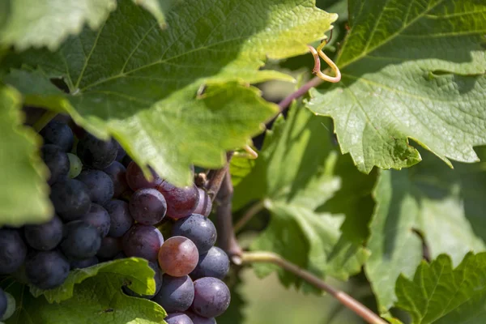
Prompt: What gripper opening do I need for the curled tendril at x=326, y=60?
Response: about 8 mm

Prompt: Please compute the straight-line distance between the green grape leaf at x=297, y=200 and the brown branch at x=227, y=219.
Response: about 75 mm

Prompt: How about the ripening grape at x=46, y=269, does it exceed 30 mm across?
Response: no

